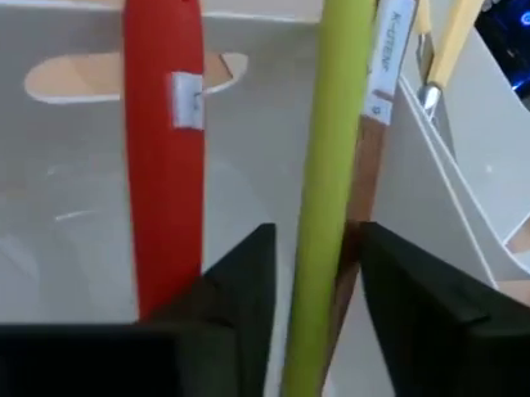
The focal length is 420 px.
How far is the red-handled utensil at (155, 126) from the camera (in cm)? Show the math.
Physical span ~ 1.5 cm
Edges: (126, 126), (203, 126)
Span in pixels = 203 - 126 = 77 px
Distance = focal length * physical span / span in pixels = 420 * 1.5 / 77 = 8.2 cm
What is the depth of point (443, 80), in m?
0.229
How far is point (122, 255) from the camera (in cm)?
14.8
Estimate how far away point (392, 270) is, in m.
0.081
